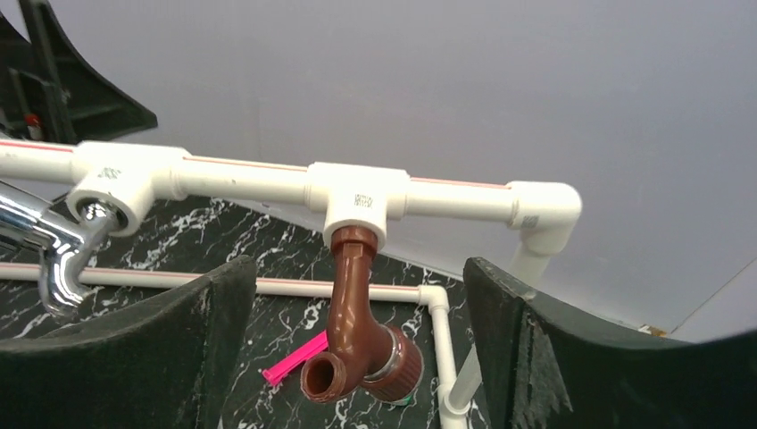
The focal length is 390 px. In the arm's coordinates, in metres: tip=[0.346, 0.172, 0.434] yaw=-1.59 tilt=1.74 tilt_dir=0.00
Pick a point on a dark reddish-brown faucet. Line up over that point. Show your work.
Dark reddish-brown faucet: at (357, 330)
Spot straight below the gripper: (353, 332)
Gap right in the image ≈ 0.002 m
Gap up in the image ≈ 0.002 m
Image right, in the arm's axes = (cos(yaw), sin(yaw)) = (cos(-1.59), sin(-1.59)) = (-0.019, -1.000)
Image up, in the arm's axes = (-sin(yaw), cos(yaw)) = (1.000, -0.019)
Move = gap right × image right + gap up × image up = 0.002 × (-0.019, -1.000) + 0.002 × (1.000, -0.019) = (0.002, -0.002) m
Goal = tip + move = (0.346, 0.172) + (0.002, -0.002) = (0.348, 0.170) m
Distance to move = √(0.002² + (-0.002)²) = 0.003 m
Lined up before the move (within 0.02 m)? 0.003 < 0.02, so yes
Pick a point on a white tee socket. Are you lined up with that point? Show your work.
White tee socket: at (357, 201)
Spot straight below the gripper: (353, 332)
Gap right in the image ≈ -0.002 m
Gap up in the image ≈ 0.080 m
Image right, in the arm's axes = (cos(yaw), sin(yaw)) = (cos(-1.59), sin(-1.59)) = (-0.019, -1.000)
Image up, in the arm's axes = (-sin(yaw), cos(yaw)) = (1.000, -0.019)
Move = gap right × image right + gap up × image up = -0.002 × (-0.019, -1.000) + 0.080 × (1.000, -0.019) = (0.080, 0.000) m
Goal = tip + move = (0.346, 0.172) + (0.080, 0.000) = (0.426, 0.172) m
Distance to move = √(0.080² + 0.000²) = 0.080 m
Lined up (within 0.02 m)? 0.080 ≥ 0.02, so no
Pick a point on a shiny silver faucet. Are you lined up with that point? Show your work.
Shiny silver faucet: at (54, 255)
Spot straight below the gripper: (353, 332)
Gap right in the image ≈ -0.148 m
Gap up in the image ≈ 0.030 m
Image right, in the arm's axes = (cos(yaw), sin(yaw)) = (cos(-1.59), sin(-1.59)) = (-0.019, -1.000)
Image up, in the arm's axes = (-sin(yaw), cos(yaw)) = (1.000, -0.019)
Move = gap right × image right + gap up × image up = -0.148 × (-0.019, -1.000) + 0.030 × (1.000, -0.019) = (0.033, 0.147) m
Goal = tip + move = (0.346, 0.172) + (0.033, 0.147) = (0.379, 0.319) m
Distance to move = √(0.033² + 0.147²) = 0.151 m
Lined up (within 0.02 m)? 0.151 ≥ 0.02, so no
